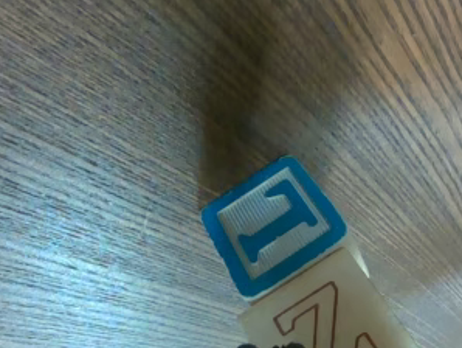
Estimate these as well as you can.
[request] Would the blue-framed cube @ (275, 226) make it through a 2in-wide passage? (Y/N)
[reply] Y
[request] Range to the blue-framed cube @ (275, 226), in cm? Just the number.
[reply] 12.0
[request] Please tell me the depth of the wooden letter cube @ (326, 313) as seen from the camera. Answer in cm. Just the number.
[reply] 10.7
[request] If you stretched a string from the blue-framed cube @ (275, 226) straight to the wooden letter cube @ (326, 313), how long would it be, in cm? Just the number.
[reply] 2.4
